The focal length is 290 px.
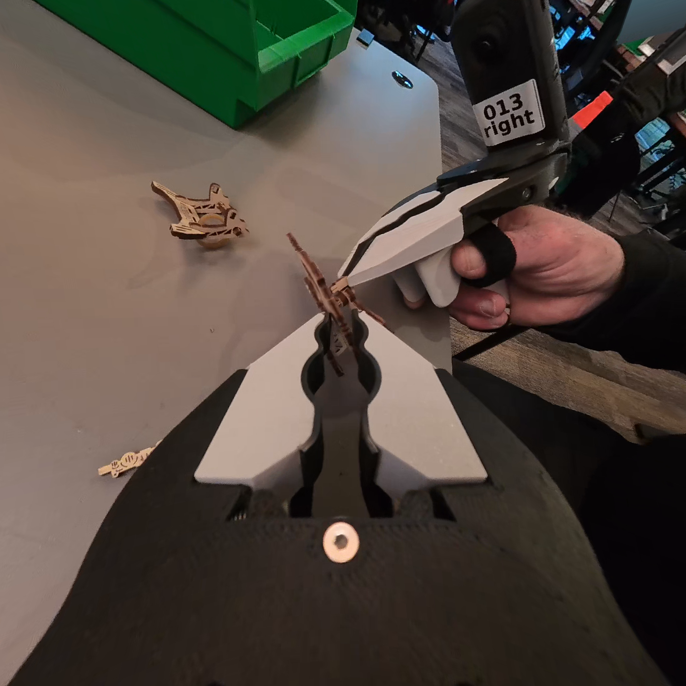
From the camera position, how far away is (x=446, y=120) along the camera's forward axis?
88.63 inches

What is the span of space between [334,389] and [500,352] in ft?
4.408

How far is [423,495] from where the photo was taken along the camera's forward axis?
0.194ft

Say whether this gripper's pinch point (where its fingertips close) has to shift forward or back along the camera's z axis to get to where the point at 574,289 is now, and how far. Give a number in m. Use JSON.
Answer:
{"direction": "forward", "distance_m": 0.036}

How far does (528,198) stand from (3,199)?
268mm

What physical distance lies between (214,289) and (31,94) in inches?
6.61

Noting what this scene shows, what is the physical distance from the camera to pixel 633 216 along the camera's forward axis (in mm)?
3061

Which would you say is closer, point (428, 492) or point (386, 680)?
point (386, 680)

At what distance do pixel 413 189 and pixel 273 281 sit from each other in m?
0.204

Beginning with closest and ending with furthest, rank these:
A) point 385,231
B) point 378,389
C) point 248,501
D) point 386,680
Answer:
point 386,680, point 248,501, point 378,389, point 385,231

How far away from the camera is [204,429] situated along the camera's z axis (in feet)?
0.243

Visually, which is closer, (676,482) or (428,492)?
(428,492)

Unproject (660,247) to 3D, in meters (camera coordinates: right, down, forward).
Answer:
(0.203, -0.061, 0.184)

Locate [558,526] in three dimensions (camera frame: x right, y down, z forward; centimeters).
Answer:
(4.1, 3.5, 5.5)

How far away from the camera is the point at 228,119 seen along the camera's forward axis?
8.90 inches

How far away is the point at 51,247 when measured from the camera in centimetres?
14.6

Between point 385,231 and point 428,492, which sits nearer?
point 428,492

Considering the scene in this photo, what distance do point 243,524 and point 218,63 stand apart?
0.273m

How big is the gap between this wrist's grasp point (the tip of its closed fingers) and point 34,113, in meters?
0.223

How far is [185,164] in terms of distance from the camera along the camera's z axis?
200 millimetres

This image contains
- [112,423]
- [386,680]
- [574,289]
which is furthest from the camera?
[574,289]

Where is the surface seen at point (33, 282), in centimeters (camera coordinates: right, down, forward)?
(-14.7, -2.9, 13.6)

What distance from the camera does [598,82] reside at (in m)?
1.759

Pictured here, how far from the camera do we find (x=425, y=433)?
0.073 m

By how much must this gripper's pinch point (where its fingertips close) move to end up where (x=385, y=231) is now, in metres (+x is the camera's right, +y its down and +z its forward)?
(0.024, -0.049, 0.013)

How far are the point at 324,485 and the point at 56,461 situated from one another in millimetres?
112

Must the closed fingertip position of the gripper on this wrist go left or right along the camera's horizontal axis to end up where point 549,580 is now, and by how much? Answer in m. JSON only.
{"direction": "right", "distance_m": 0.034}
